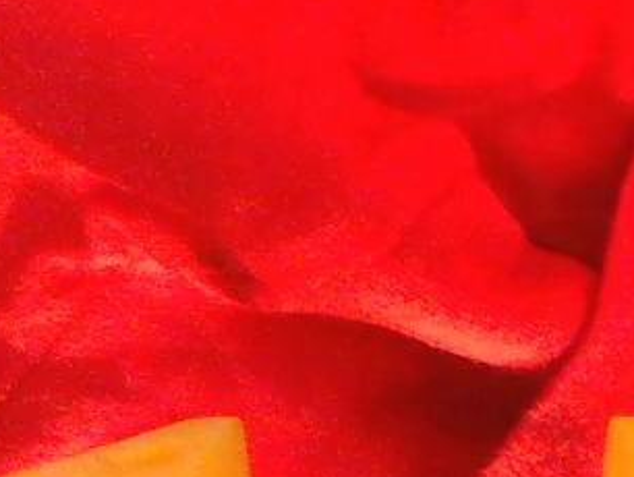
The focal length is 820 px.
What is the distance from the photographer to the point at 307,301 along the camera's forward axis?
0.112 meters

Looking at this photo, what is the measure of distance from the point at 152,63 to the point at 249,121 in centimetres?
1.4

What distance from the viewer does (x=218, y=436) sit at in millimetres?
87

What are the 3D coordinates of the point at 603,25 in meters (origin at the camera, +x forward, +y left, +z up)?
(0.110, -0.041, 0.030)

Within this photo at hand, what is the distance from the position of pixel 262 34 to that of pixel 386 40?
0.64 inches

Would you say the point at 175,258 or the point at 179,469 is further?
the point at 175,258

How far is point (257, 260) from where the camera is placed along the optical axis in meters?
0.108

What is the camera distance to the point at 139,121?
10.2 centimetres

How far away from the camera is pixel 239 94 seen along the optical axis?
10.4 centimetres

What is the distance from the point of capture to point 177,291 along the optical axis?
112mm

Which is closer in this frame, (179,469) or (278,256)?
(179,469)

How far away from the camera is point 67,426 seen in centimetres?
11.4

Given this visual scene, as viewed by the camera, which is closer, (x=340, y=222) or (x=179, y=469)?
(x=179, y=469)

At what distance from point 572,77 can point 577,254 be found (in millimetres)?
27

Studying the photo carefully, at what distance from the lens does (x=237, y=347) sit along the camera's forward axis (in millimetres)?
117

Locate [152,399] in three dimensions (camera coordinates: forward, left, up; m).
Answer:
(0.116, 0.022, -0.022)

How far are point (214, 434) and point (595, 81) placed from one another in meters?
0.070

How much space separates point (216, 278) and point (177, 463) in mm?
31

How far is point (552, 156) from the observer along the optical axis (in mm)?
114

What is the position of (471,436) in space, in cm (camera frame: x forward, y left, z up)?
(12.5, -2.4, -3.0)

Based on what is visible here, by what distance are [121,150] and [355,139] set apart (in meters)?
0.030
